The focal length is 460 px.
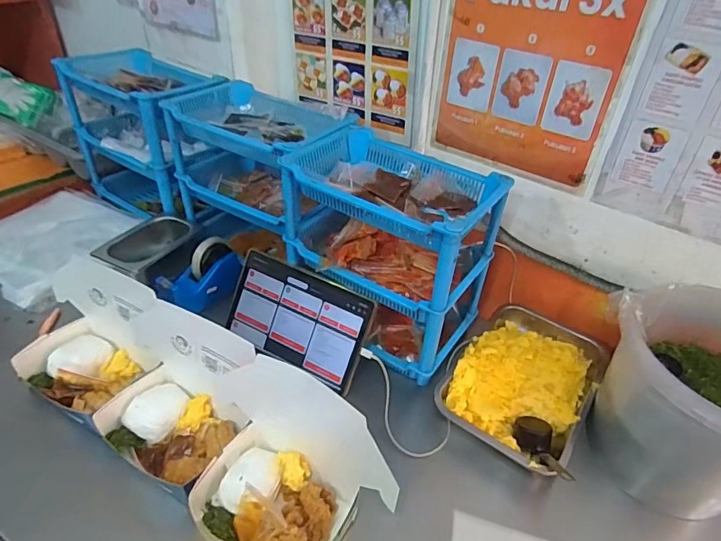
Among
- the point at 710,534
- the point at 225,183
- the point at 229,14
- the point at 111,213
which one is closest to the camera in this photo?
the point at 710,534

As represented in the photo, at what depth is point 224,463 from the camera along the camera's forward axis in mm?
609

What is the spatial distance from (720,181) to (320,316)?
62.2 cm

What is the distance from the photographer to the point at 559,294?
85.0cm

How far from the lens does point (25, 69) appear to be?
1550mm

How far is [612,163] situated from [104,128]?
49.22 inches

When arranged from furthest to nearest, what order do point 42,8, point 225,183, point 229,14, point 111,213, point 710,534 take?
point 42,8 → point 111,213 → point 225,183 → point 229,14 → point 710,534

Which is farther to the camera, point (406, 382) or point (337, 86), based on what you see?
point (337, 86)

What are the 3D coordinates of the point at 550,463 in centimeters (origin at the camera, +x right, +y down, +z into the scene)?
(26.8, 27.1, 62.3)

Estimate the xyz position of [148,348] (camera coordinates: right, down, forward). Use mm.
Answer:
(-320, 119, 718)

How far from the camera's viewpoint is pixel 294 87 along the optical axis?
3.408ft

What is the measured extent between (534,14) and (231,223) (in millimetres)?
737

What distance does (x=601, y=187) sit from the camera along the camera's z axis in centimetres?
70.6

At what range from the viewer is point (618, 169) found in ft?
2.227

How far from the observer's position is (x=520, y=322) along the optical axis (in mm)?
857

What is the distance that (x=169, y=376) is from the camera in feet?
2.331

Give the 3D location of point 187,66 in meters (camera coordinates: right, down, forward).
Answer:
(-0.378, -0.449, 1.036)

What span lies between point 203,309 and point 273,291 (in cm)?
17.6

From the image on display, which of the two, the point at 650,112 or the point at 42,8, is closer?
the point at 650,112

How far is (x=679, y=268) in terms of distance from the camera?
2.245ft

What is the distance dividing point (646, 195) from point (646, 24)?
0.782 ft

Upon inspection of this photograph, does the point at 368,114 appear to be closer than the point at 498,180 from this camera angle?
No

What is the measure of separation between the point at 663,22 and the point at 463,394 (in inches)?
22.90
